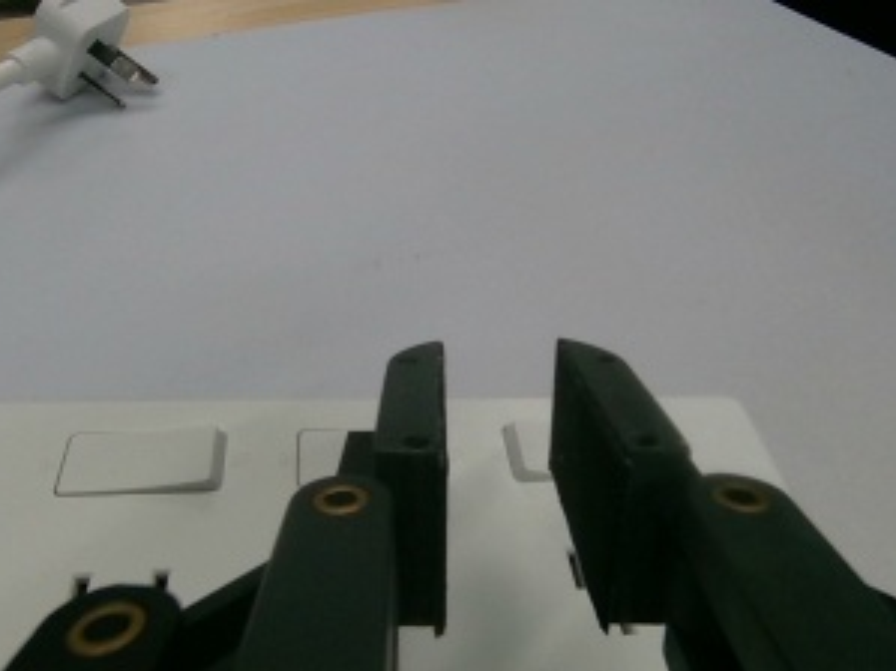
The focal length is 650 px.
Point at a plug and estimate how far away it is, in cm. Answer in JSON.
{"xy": [73, 52], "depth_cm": 22.8}
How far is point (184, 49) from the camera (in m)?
0.293
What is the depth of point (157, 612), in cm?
6.1
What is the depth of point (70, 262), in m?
0.194
